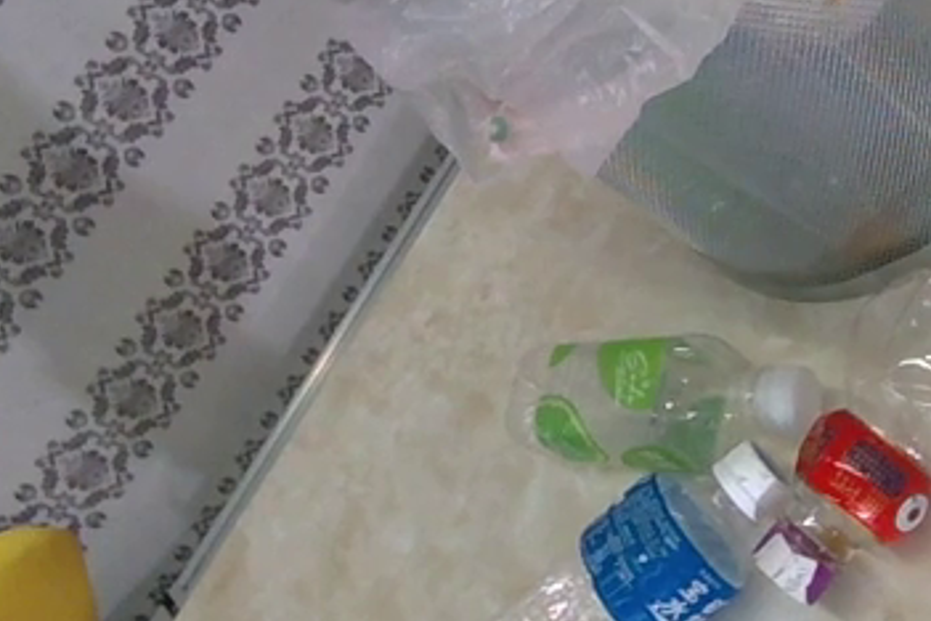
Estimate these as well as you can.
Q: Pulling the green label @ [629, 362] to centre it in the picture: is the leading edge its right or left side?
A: left
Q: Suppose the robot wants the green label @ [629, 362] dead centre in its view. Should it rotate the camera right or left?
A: right
